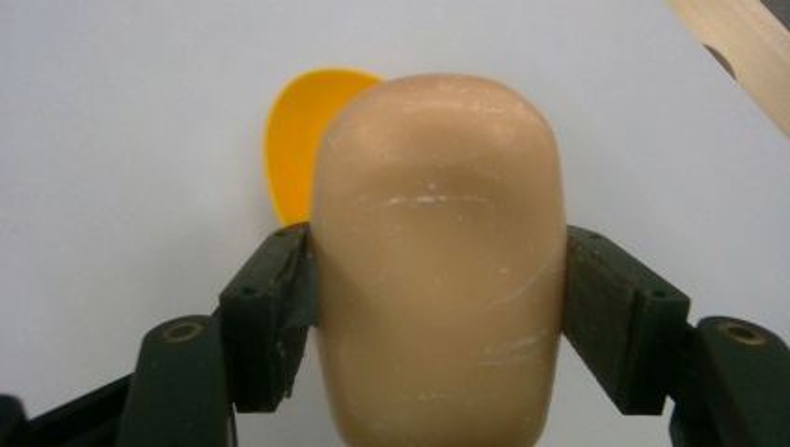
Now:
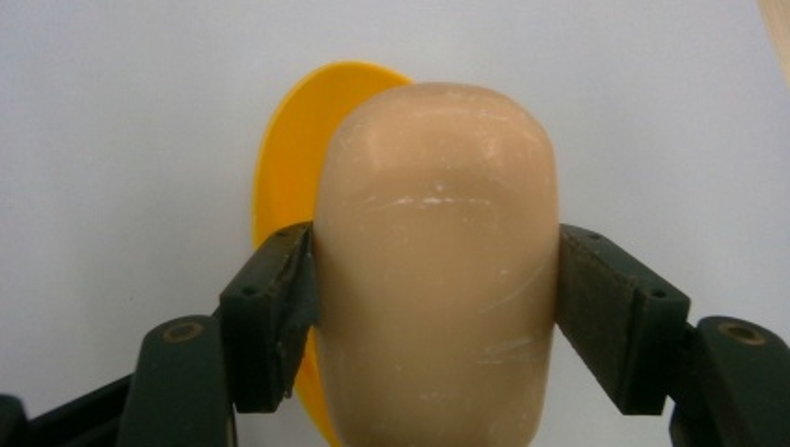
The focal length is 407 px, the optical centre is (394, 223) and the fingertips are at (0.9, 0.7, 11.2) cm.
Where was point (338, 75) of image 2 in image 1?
[320, 81]
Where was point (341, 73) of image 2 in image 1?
[324, 79]
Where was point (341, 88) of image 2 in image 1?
[325, 94]
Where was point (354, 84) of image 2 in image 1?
[338, 89]
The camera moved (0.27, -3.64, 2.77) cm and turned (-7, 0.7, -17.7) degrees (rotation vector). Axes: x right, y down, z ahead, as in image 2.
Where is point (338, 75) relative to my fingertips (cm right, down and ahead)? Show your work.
Same point in image 1: (320, 81)
Lens distortion: small
Without the rotation = (320, 81) rotated by (7, -0.7, 17.7) degrees = (368, 5)
Parallax in y = 5 - 75 = -70 px
Pixels from centre = 5 - 223 = -218 px
Depth = (focal length * move down - pixels from centre * move ahead) / parallax = (407 * (-3.64) - (-218) * 2.77) / (-70) = (-1481.48 - (-603.86)) / (-70) = -877.62 / (-70) = 12.5 cm
Right of the camera = (x - centre x) * depth / focal length = (338 - 394) * 12.5 / 407 = -1.7 cm
Down from the camera = (y - centre y) * depth / focal length = (75 - 223) * 12.5 / 407 = -4.5 cm
Offset = (right, down, depth) - fingertips = (-1.7, -4.5, 12.5) - (0.9, 0.7, 11.2) = (-2.6, -5.2, 1.3) cm
Is that point where the fingertips would close? no
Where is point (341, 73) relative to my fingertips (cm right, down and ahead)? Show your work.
Same point in image 1: (324, 79)
Lens distortion: small
Without the rotation = (324, 79) rotated by (7, -0.7, 17.7) degrees = (373, 4)
Parallax in y = 4 - 73 = -69 px
Pixels from centre = 4 - 223 = -219 px
Depth = (focal length * move down - pixels from centre * move ahead) / parallax = (407 * (-3.64) - (-219) * 2.77) / (-69) = (-1481.48 - (-606.63)) / (-69) = -874.85 / (-69) = 12.7 cm
Right of the camera = (x - centre x) * depth / focal length = (341 - 394) * 12.7 / 407 = -1.7 cm
Down from the camera = (y - centre y) * depth / focal length = (73 - 223) * 12.7 / 407 = -4.7 cm
Offset = (right, down, depth) - fingertips = (-1.7, -4.7, 12.7) - (0.9, 0.7, 11.2) = (-2.6, -5.4, 1.5) cm
Is that point where the fingertips would close? no
